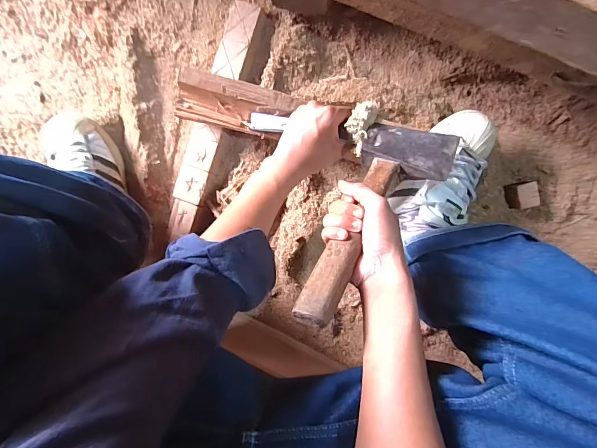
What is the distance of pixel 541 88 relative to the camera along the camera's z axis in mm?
586

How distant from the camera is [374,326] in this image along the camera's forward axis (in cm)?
34.5

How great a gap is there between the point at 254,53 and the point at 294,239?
31.0cm

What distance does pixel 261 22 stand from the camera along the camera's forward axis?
598 millimetres

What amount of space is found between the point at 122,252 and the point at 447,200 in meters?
0.444

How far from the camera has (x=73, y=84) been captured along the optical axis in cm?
66.7

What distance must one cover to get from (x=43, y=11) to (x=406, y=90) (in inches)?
25.33

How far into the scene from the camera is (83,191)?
44.8cm

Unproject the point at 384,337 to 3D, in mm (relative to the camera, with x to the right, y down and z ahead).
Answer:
(78, 104, 335)

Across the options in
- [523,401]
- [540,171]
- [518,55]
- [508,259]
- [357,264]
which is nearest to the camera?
[523,401]

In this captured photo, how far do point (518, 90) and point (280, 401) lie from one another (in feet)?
1.921

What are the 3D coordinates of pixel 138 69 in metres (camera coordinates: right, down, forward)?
(-0.273, -0.265, 0.640)

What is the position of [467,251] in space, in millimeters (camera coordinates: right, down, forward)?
(218, 35, 468)

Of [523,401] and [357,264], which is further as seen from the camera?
[357,264]

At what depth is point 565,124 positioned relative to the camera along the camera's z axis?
585 mm

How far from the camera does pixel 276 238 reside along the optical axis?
0.630m

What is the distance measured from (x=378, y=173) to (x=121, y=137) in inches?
18.75

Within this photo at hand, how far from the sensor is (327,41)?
23.85 inches

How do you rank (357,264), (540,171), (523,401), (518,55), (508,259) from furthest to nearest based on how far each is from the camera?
(540,171)
(518,55)
(508,259)
(357,264)
(523,401)

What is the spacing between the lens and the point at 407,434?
0.295m

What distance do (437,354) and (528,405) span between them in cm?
34.0

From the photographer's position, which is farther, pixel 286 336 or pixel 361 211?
pixel 286 336

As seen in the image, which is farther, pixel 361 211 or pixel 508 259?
pixel 508 259
